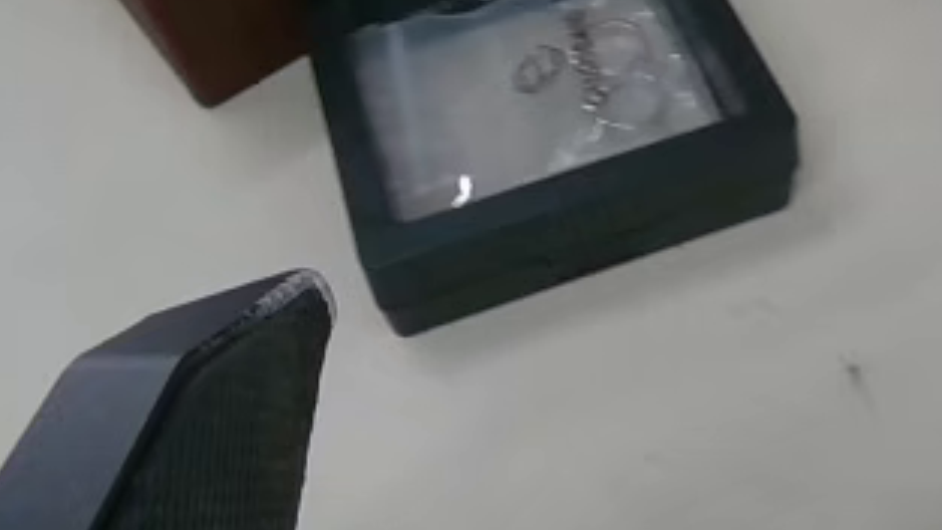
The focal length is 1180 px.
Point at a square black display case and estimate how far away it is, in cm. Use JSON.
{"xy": [446, 266], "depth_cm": 17.1}
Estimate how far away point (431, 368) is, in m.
0.173
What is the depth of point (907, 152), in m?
0.194
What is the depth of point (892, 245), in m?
0.183
